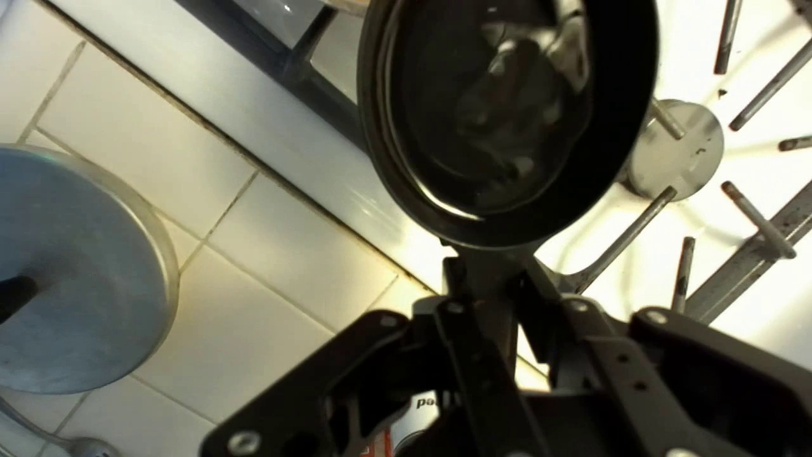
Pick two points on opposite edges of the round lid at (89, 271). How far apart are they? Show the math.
Real size ≈ 14.4 cm
Endpoints: (89, 162), (89, 390)
Apparent size = 390 - 162 = 228 px
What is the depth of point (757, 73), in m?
0.311
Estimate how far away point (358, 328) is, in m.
0.116
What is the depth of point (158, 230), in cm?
27.5
